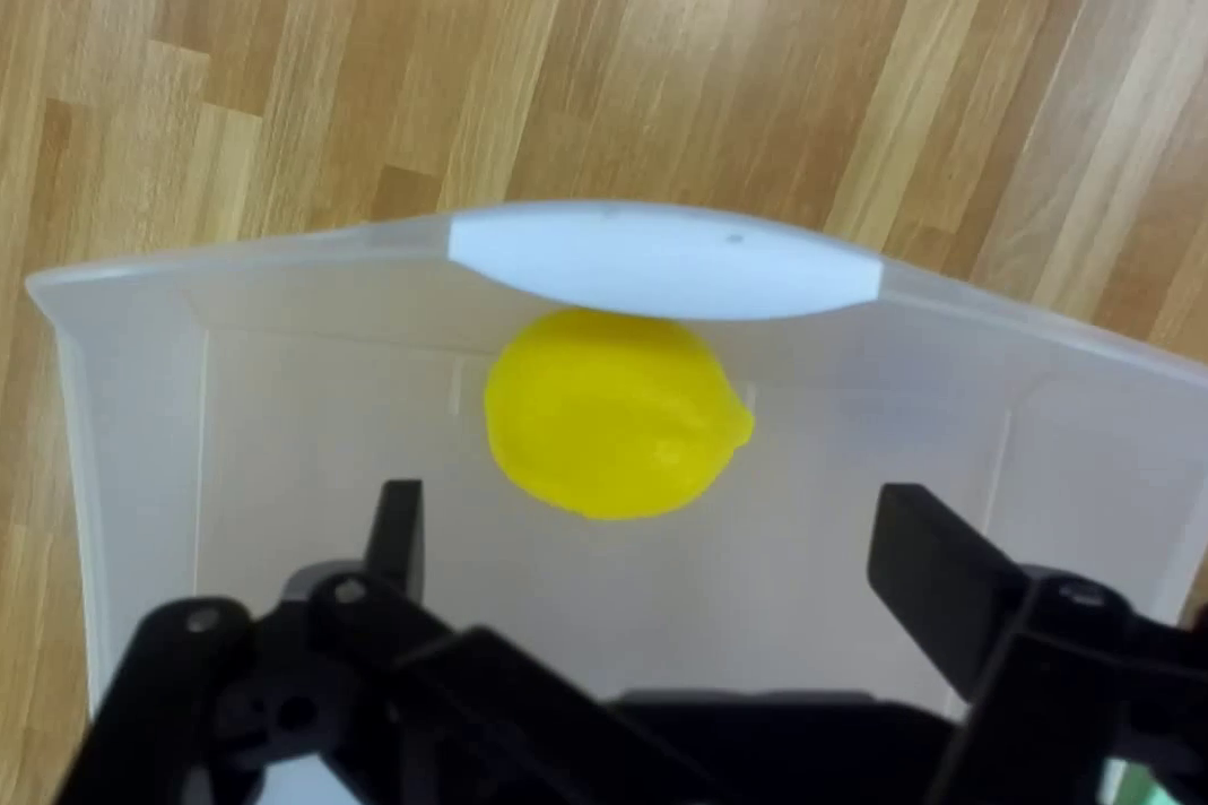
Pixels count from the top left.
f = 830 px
- Does the handle measure less than 4 cm from side to side?
(A) No (B) Yes
- B
- What would the handle measure tip to tip?
(A) 8.1 cm (B) 16.9 cm
- A
- Figure out whether the open drawer or the handle is nearer the camera.
(A) the handle (B) the open drawer
- A
- What is the distance between the camera and the lemon?
(A) 13.1 cm (B) 20.0 cm (C) 8.5 cm
- B
